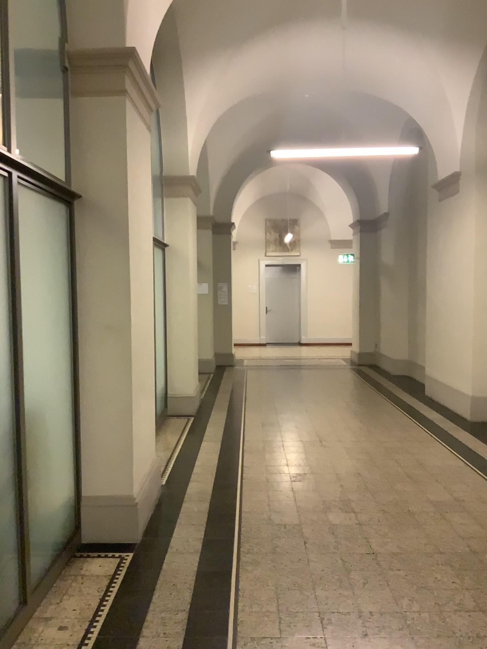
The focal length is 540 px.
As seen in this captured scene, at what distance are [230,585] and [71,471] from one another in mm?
1264

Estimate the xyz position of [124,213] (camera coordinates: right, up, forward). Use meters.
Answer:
(-0.76, 0.67, 3.49)

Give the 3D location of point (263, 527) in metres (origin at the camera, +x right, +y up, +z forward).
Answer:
(0.14, -1.38, 3.56)

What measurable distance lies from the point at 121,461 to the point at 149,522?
0.52 m

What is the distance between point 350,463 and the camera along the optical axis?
15.7 ft

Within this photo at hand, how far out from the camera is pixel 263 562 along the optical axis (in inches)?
122

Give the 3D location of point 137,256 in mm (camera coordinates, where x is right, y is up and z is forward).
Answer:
(-703, 409, 3605)

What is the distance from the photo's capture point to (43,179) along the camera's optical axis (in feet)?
9.03

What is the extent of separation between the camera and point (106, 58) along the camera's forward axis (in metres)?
3.28

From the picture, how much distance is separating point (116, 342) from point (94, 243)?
0.64 meters

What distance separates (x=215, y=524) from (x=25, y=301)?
195 centimetres

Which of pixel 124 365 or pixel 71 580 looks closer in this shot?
pixel 71 580

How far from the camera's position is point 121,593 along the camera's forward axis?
9.23ft

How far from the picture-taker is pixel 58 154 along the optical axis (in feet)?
11.2

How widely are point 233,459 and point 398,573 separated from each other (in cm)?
221

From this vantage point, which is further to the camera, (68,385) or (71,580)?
(68,385)

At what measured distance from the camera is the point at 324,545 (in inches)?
130

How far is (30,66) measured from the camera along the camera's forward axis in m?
3.25

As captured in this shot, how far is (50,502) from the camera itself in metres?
3.14

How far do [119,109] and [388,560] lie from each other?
10.4 feet
